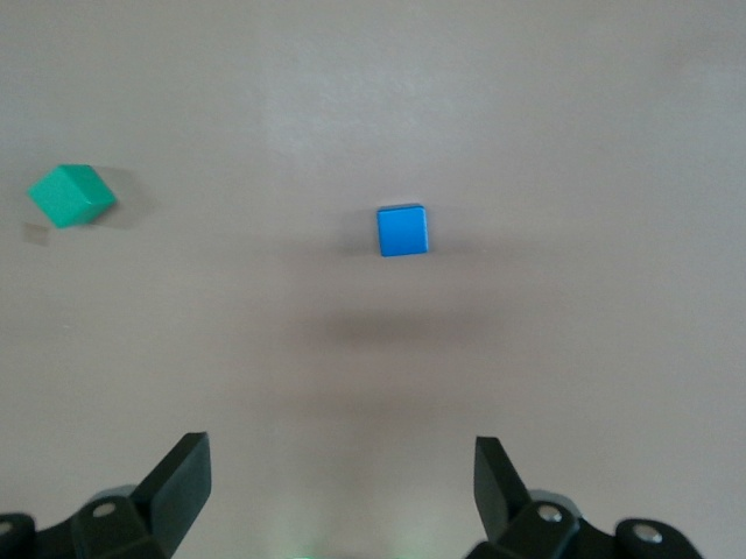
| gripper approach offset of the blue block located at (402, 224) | 321 mm |
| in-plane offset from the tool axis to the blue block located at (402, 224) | right 42 mm / up 83 mm |
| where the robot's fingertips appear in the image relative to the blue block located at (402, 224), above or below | below |
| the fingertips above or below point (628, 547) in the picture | above |
